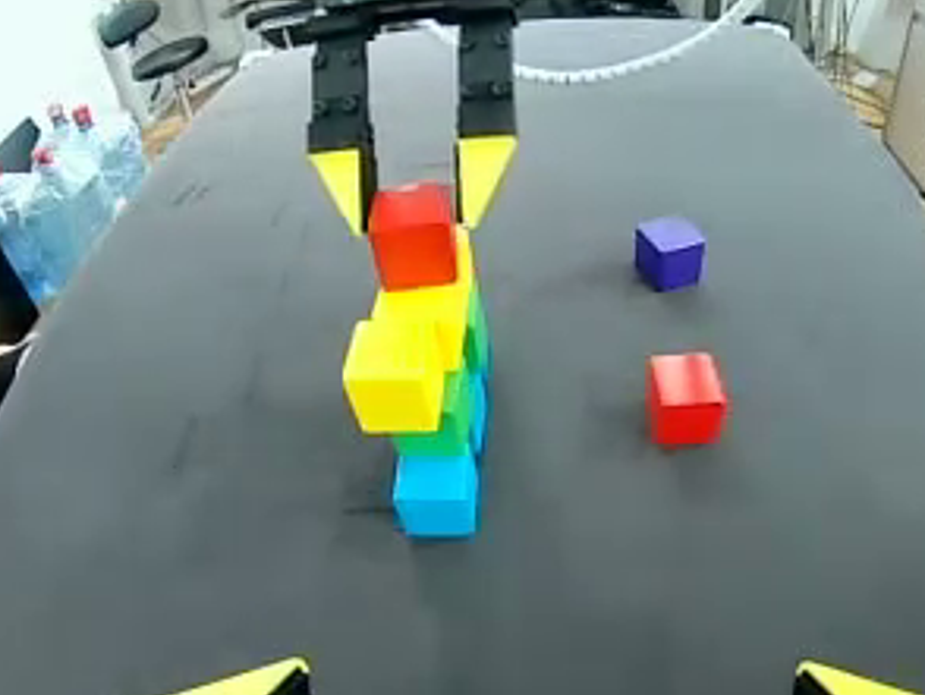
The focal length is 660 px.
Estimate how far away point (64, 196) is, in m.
1.396
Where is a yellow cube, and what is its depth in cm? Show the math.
Position in the image: (388, 363)
Endpoints: (393, 325), (393, 432)
Apparent size = 432 − 325 = 107 px
Real size ≈ 4.0 cm
Distance from the camera = focal length × real size ÷ apparent size = 660 × 4.0 ÷ 107 = 24.7 cm
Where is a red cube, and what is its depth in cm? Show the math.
Position in the image: (684, 385)
Endpoints: (687, 353), (687, 444)
Apparent size = 444 − 353 = 91 px
Real size ≈ 4.3 cm
Distance from the camera = focal length × real size ÷ apparent size = 660 × 4.3 ÷ 91 = 31.2 cm
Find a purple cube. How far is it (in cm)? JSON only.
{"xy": [668, 243], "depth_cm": 36.0}
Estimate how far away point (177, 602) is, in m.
0.267
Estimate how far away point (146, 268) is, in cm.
42.7
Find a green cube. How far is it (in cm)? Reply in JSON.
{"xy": [445, 441], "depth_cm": 26.6}
